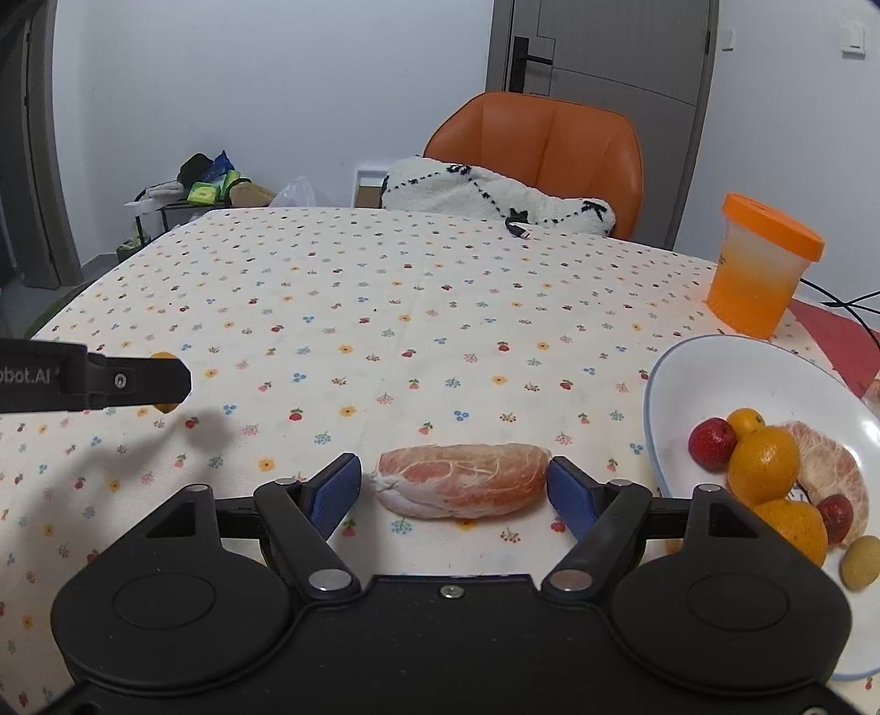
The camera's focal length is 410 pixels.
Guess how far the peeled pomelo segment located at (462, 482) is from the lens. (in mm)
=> About 131 mm from the camera.
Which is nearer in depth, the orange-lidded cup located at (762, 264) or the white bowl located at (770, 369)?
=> That would be the white bowl.
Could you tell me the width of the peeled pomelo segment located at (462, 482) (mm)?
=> Best guess: 27 mm.
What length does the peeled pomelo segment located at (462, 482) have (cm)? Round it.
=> My estimate is 6 cm.
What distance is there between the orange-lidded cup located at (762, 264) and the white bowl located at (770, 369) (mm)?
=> I get 117 mm.
